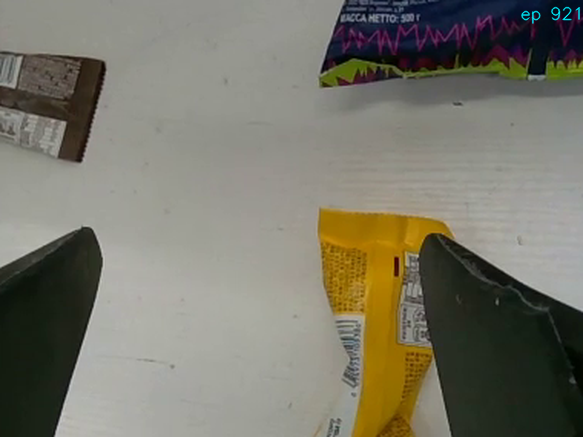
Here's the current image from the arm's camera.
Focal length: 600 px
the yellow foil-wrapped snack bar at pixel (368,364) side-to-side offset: right by 4 centimeters
